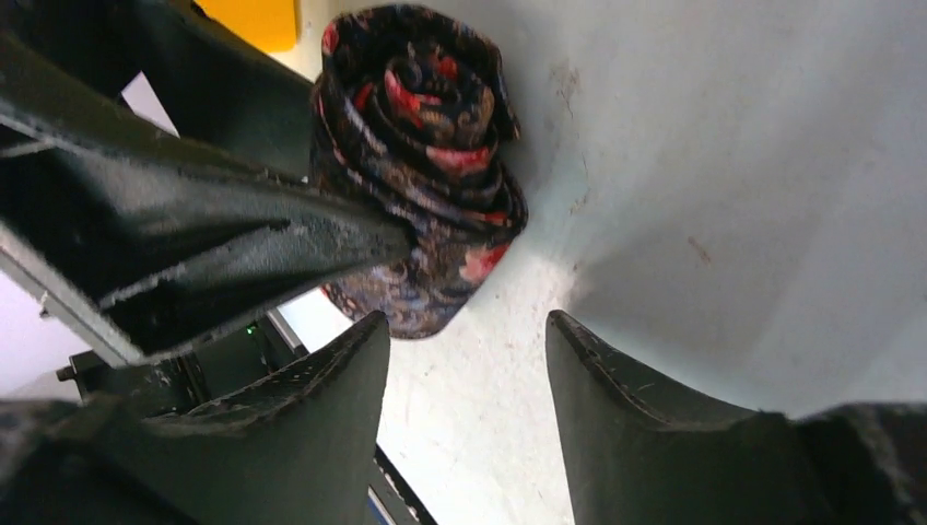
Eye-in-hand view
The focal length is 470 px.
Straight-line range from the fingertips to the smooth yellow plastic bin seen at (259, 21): 0.173 m.
